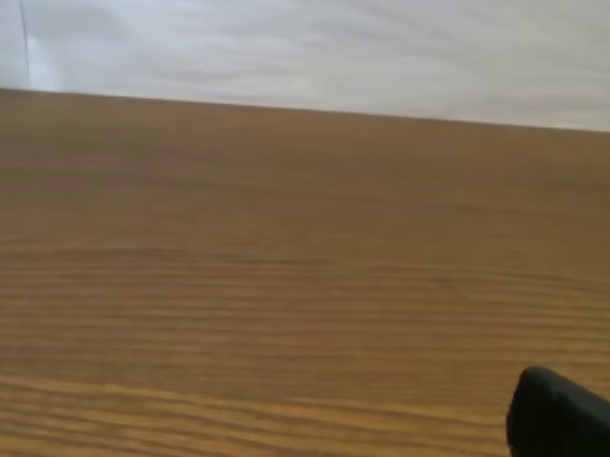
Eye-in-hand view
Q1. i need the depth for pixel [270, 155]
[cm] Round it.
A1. 55 centimeters.

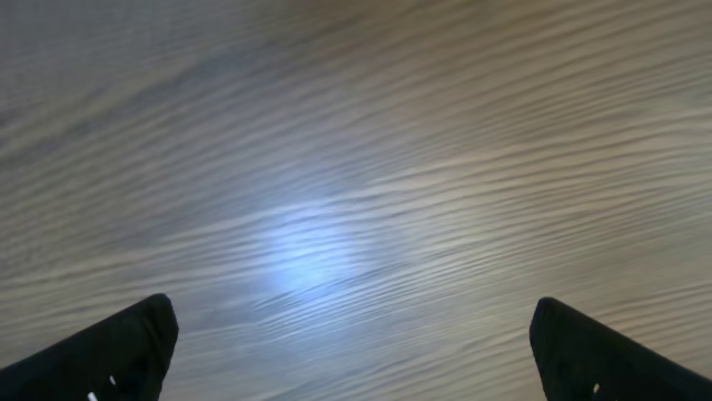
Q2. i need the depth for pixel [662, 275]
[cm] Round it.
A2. 33 centimeters.

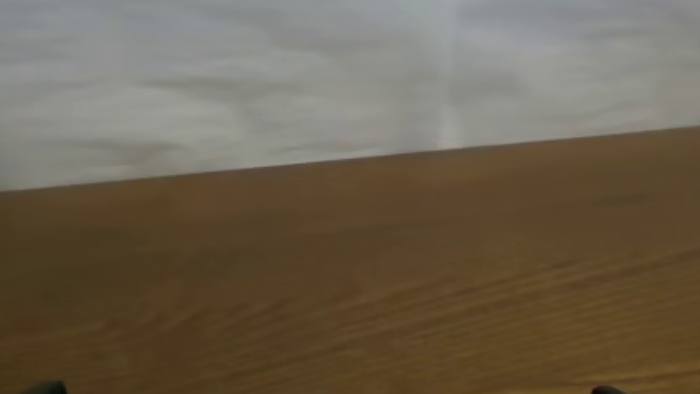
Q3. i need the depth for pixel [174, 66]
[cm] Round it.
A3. 57 centimeters.

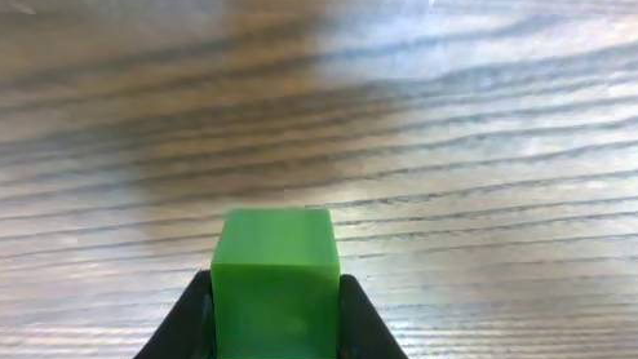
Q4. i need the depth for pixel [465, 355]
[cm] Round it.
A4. 19 centimeters.

